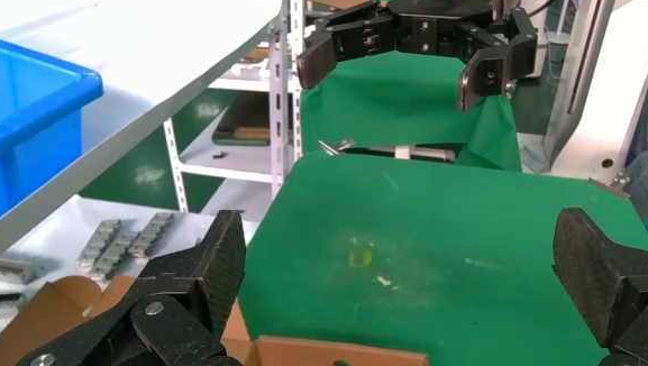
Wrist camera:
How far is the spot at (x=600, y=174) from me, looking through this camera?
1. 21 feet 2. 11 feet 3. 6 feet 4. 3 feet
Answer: 3. 6 feet
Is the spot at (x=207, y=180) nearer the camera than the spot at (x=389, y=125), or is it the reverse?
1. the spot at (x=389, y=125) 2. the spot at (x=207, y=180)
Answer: 1. the spot at (x=389, y=125)
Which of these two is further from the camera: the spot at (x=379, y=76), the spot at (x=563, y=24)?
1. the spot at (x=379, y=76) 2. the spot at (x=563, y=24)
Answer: 2. the spot at (x=563, y=24)
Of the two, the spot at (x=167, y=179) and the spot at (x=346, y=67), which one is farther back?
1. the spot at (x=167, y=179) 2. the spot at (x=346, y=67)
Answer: 1. the spot at (x=167, y=179)
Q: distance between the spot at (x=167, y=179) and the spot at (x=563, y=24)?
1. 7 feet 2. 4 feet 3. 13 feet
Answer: 3. 13 feet
